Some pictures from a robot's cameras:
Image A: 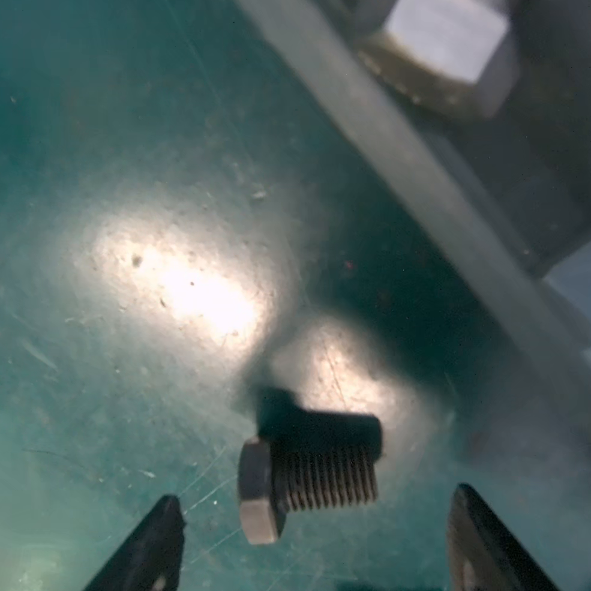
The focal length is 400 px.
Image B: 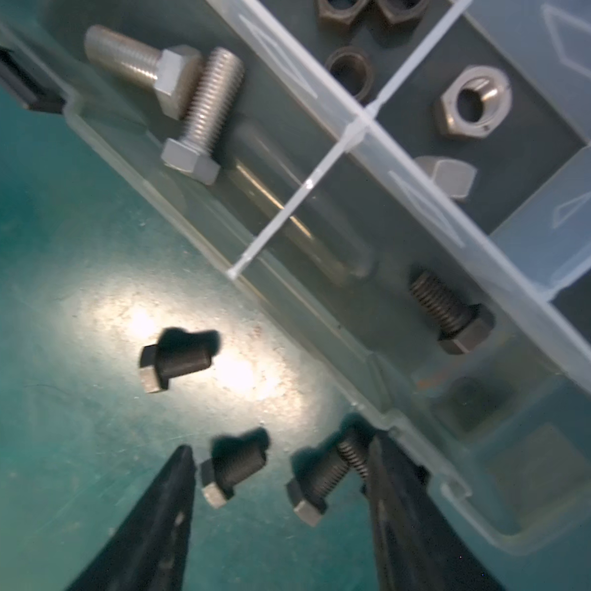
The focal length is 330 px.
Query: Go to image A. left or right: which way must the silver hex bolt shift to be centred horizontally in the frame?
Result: left
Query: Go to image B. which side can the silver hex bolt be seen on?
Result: left
